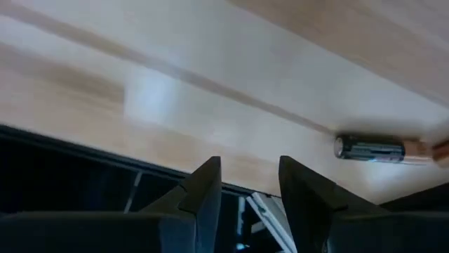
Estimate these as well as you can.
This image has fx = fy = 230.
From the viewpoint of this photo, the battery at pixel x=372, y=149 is 13 centimeters away.
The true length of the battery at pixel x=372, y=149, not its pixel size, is 6 centimeters.
